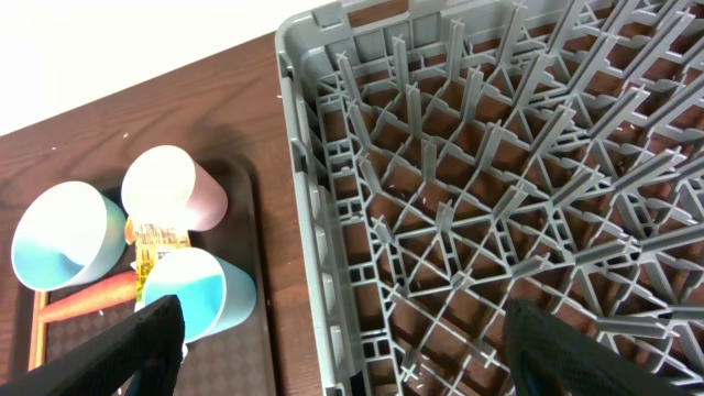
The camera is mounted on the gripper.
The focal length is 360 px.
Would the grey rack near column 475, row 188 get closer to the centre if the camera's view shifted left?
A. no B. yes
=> A
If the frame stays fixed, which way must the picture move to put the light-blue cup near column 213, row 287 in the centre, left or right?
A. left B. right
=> B
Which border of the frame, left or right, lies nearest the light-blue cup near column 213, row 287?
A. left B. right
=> A
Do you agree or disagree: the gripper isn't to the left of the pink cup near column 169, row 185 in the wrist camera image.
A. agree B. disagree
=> A
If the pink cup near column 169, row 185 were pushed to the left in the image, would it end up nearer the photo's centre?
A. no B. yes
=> A
